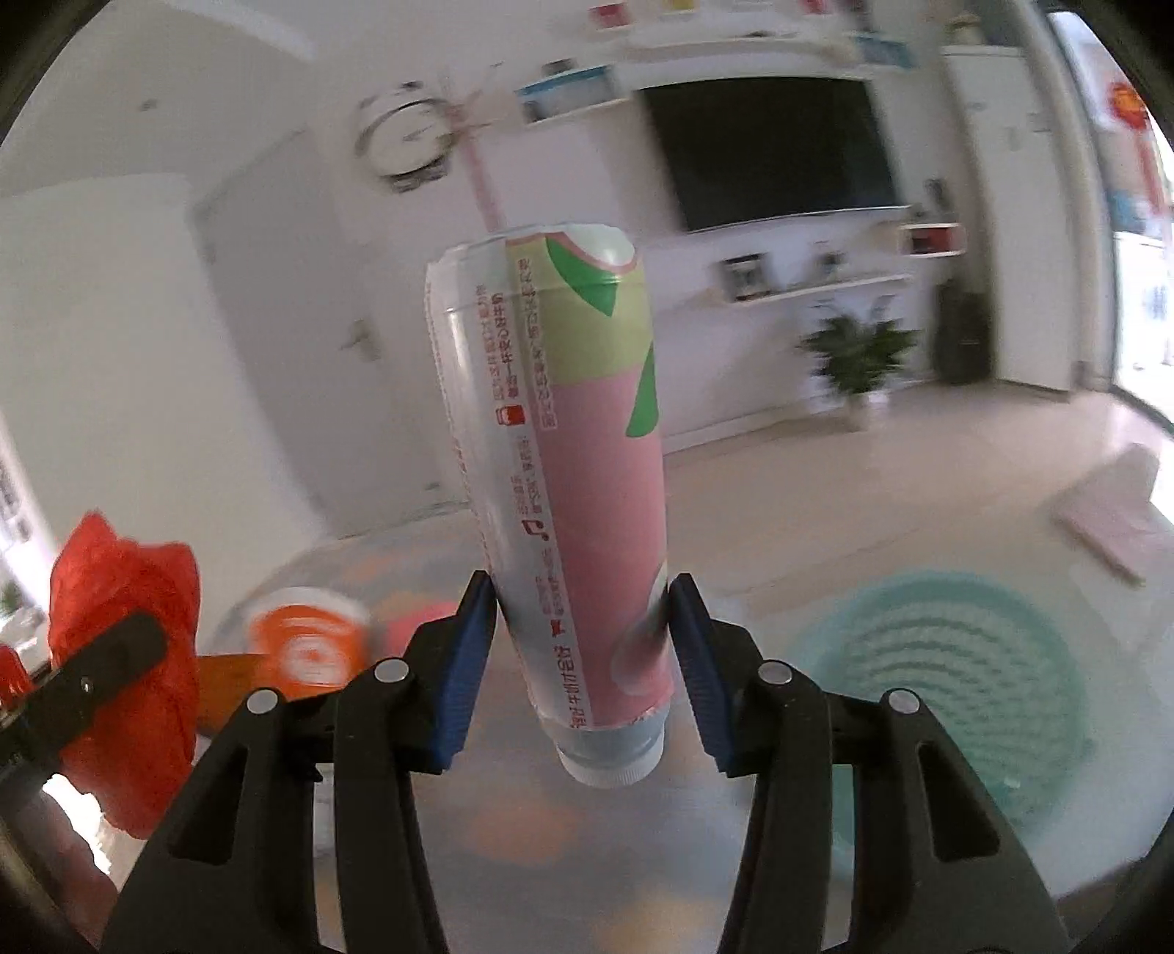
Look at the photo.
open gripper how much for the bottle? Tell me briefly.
41 millimetres wide.
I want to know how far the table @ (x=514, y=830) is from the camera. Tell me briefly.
Somewhere near 174 millimetres.
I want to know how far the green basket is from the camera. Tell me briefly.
It's roughly 293 millimetres from the lens.
